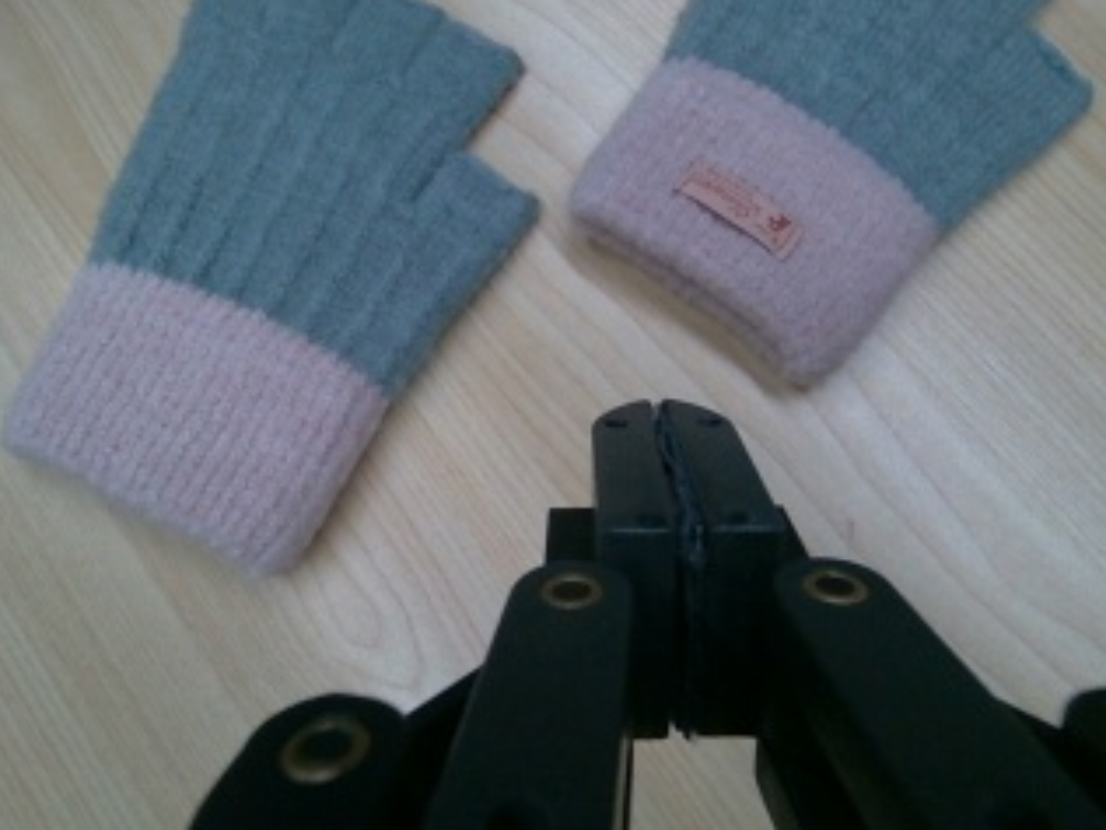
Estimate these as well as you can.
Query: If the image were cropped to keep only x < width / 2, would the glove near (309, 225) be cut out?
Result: no
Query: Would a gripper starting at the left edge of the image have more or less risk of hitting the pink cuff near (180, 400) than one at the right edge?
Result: more
